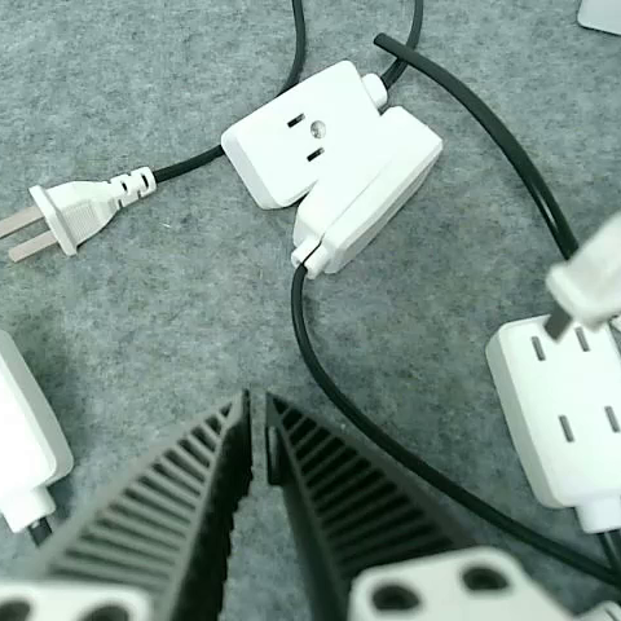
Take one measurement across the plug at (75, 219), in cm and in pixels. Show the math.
Physical size ≈ 2.1 cm
Endpoints: (69, 182), (80, 245)
Size in pixels = sqrt((80 - 69)^2 + (245 - 182)^2) = 64 px
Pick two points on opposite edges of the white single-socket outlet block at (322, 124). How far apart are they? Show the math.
Physical size ≈ 5.7 cm
Endpoints: (242, 177), (383, 86)
Size in pixels = sqrt((383 - 242)^2 + (177 - 86)^2) = 168 px
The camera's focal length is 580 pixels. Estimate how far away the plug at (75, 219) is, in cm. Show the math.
Depth = focal length * physical size / size in pixels = 580 * 2.1 / 64 = 19.0 cm
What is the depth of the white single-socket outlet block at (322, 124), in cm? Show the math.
Depth = focal length * physical size / size in pixels = 580 * 5.7 / 168 = 19.7 cm
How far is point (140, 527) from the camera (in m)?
0.09
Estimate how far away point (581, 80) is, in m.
0.22
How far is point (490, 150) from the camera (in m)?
0.21
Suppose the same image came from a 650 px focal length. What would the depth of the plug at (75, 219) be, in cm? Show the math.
Depth = focal length * physical size / size in pixels = 650 * 2.1 / 64 = 21.3 cm
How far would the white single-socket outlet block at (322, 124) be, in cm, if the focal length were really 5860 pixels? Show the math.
Depth = focal length * physical size / size in pixels = 5860 * 5.7 / 168 = 198.8 cm
